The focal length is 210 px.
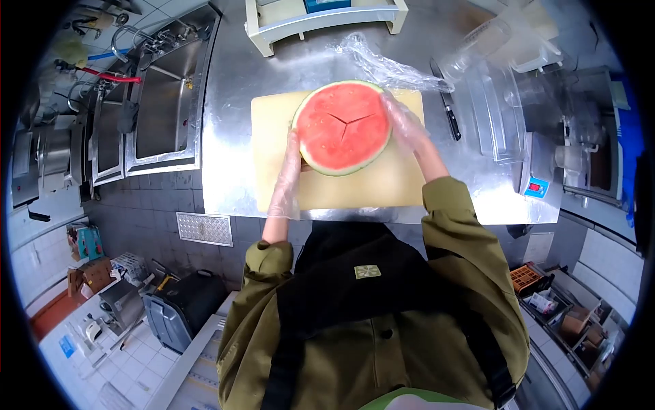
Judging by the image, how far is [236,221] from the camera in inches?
56.04

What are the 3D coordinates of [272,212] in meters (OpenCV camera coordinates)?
(-0.108, 0.013, 0.387)

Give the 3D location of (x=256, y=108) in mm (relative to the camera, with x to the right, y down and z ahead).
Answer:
(-194, -257, 488)

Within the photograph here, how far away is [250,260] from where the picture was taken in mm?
378

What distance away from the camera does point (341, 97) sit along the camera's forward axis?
38.2cm

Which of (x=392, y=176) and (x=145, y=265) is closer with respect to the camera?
(x=392, y=176)

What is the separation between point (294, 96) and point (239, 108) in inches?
6.60

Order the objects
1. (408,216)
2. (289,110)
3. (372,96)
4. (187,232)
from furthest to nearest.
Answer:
1. (187,232)
2. (408,216)
3. (289,110)
4. (372,96)

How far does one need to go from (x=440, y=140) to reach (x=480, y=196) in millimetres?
237

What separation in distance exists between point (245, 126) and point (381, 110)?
36.7 cm

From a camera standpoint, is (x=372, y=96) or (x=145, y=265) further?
(x=145, y=265)

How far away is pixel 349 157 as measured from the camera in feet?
1.424

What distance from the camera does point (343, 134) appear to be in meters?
0.394

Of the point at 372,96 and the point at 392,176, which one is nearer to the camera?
the point at 372,96

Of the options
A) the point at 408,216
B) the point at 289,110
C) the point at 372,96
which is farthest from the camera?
the point at 408,216

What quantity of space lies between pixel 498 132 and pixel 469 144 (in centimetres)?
14.3

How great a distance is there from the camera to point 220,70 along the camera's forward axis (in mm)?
479

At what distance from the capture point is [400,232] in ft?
4.681

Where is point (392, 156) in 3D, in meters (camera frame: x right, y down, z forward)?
(0.145, -0.116, 0.470)

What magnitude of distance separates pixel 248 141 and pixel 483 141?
0.702m

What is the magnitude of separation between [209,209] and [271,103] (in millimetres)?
388

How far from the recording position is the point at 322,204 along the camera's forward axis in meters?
0.556

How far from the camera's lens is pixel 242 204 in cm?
58.5
